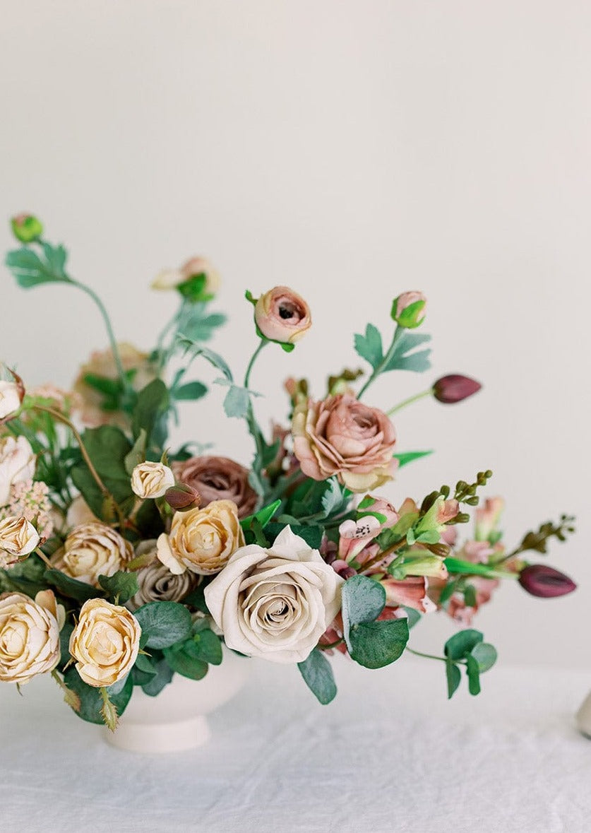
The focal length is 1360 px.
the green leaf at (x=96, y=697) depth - 105.6cm
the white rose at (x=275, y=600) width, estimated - 9.6cm
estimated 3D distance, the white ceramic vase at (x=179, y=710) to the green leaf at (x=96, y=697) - 12.4cm
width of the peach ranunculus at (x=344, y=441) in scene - 9.1cm
